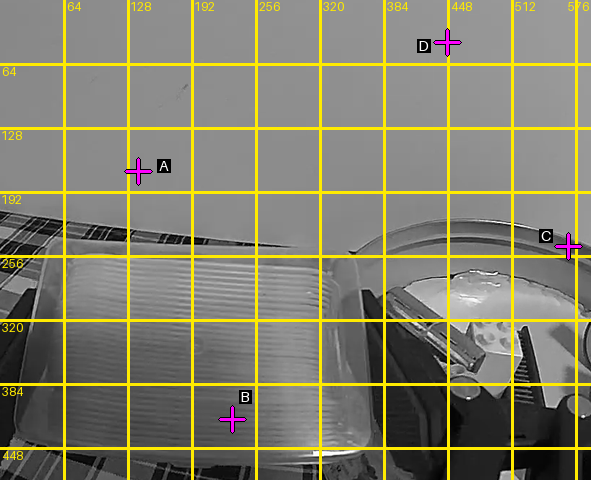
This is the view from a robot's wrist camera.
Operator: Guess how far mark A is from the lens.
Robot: 0.382m
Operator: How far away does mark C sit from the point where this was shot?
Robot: 0.312m
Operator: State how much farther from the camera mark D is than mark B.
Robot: 0.242m
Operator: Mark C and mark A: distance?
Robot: 0.380m
